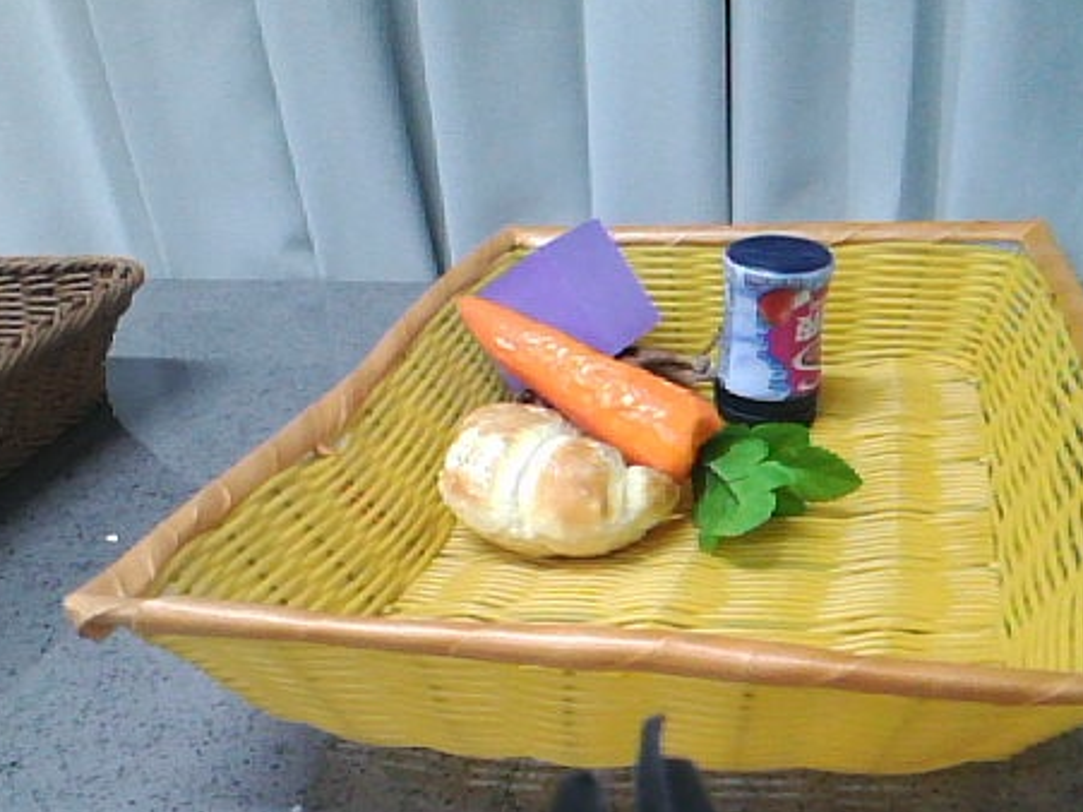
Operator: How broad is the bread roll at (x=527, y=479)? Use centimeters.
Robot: 4.9 centimeters
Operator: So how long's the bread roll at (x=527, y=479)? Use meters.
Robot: 0.077 meters
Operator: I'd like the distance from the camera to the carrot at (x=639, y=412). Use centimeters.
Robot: 47.0 centimeters
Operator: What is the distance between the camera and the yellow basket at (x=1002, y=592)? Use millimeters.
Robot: 414 millimeters
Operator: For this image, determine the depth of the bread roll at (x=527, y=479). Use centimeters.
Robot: 43.0 centimeters
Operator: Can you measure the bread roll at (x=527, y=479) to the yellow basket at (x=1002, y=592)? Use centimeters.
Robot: 17.3 centimeters
